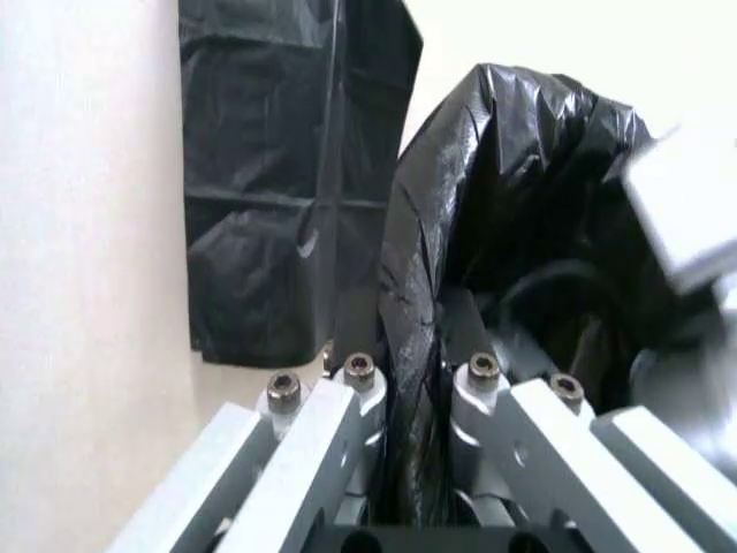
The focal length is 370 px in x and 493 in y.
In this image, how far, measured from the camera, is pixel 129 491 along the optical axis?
0.468 metres

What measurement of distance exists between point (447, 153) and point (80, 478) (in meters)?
0.524

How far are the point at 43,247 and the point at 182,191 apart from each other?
0.133 meters

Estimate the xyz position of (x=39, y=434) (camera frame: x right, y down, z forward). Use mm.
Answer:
(-357, 126, 400)

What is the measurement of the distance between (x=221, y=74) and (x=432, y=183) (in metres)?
0.327

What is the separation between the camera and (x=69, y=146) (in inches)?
13.86

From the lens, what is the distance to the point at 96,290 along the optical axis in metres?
0.393

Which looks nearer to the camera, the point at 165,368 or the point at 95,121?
the point at 95,121

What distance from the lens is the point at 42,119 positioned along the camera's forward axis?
1.107 feet

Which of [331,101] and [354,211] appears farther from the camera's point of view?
[354,211]

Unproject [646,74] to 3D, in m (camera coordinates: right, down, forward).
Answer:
(0.563, -0.311, 0.745)

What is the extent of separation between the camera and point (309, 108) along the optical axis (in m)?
0.382

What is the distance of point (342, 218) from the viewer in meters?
0.470

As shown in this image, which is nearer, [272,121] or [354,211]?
[272,121]

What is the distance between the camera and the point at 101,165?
36.8 centimetres

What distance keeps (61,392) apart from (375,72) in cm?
44.6

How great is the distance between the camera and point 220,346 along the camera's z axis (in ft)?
1.286
